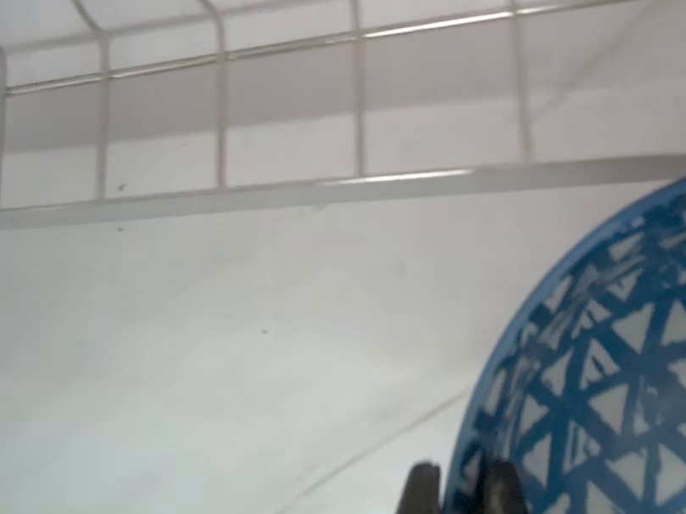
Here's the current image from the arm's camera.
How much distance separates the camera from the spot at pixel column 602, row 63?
0.137 m

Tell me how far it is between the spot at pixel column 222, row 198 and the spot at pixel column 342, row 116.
0.050 m

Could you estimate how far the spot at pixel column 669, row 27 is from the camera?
0.128 m

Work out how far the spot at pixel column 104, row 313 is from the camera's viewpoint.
0.222 m

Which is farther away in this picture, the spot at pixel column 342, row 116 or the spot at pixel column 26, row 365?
The spot at pixel column 26, row 365

